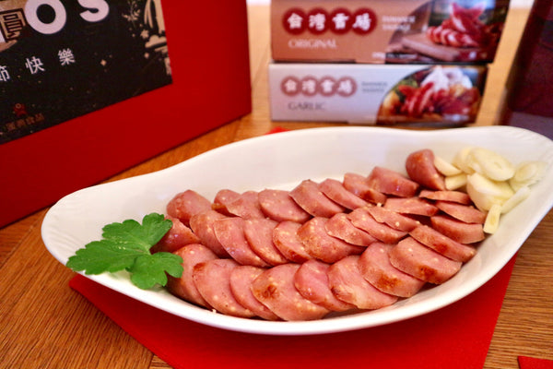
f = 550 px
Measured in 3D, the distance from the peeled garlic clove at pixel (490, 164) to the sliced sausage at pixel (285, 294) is 0.152 m.
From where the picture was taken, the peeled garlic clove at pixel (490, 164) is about 0.331 m away.
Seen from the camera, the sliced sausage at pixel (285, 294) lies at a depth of 0.274 m.
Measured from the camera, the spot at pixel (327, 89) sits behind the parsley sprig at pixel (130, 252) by 0.164 m.
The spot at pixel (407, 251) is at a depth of 0.295 m.
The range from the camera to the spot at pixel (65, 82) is 0.342 m.
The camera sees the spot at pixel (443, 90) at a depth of 0.431 m.
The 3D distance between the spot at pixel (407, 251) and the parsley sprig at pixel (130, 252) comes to 0.146 m.
